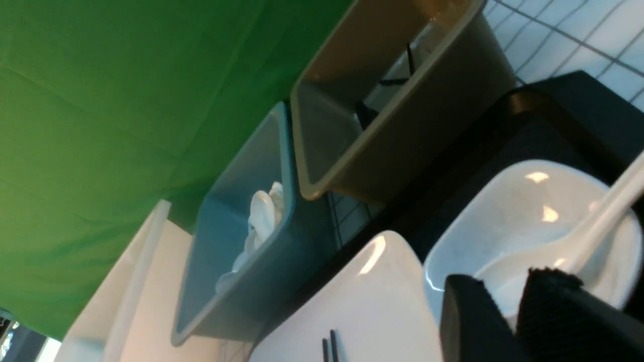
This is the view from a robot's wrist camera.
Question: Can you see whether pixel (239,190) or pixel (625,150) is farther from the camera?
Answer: pixel (239,190)

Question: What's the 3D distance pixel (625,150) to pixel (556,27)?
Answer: approximately 8.0 inches

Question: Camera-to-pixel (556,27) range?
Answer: approximately 16.5 inches

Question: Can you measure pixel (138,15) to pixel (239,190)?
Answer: approximately 11.2 inches

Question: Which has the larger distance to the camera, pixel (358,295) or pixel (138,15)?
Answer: pixel (138,15)

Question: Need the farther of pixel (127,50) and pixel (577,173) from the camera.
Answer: pixel (127,50)

